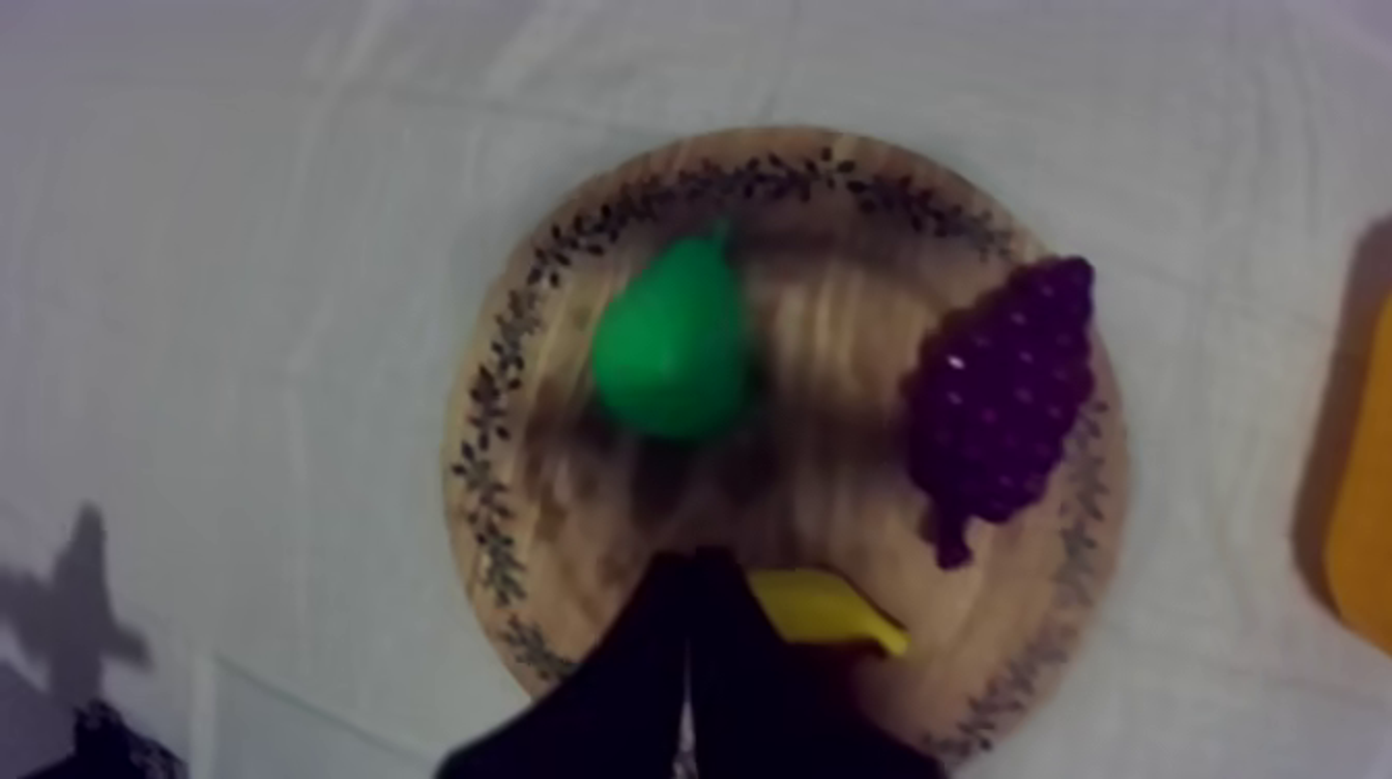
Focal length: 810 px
Operator: How wide is the pear at x=670, y=351 from the gripper's point of view?
Options: 0.063 meters | 0.024 meters | 0.039 meters | 0.102 meters
Robot: 0.063 meters
Operator: If you stretched a string from the pear at x=670, y=351 straight to the round wooden board at x=877, y=245, how long would it be?
Options: 0.803 meters | 0.207 meters | 0.105 meters | 0.407 meters
Robot: 0.105 meters
